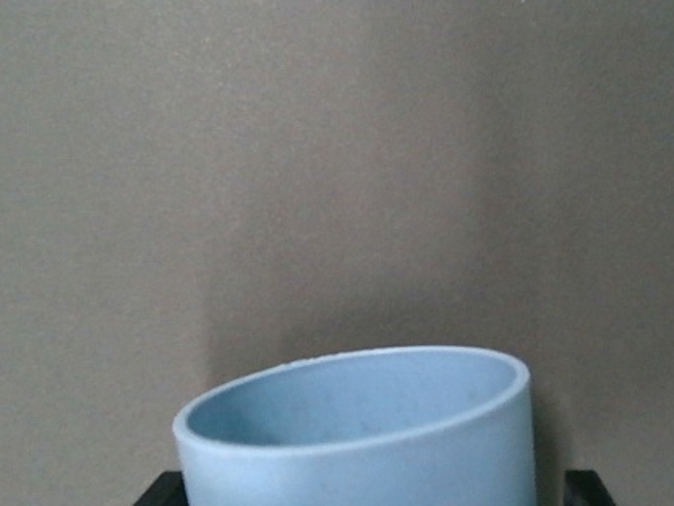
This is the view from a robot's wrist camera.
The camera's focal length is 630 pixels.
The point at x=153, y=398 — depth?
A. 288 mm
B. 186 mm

B

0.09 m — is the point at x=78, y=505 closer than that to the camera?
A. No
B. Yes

A

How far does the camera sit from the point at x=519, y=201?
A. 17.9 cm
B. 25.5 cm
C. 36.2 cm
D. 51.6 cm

A

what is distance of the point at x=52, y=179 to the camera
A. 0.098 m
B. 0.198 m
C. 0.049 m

B

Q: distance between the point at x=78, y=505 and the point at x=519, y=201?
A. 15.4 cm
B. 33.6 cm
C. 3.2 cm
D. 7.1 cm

A

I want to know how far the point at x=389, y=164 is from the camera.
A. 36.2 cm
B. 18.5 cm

B

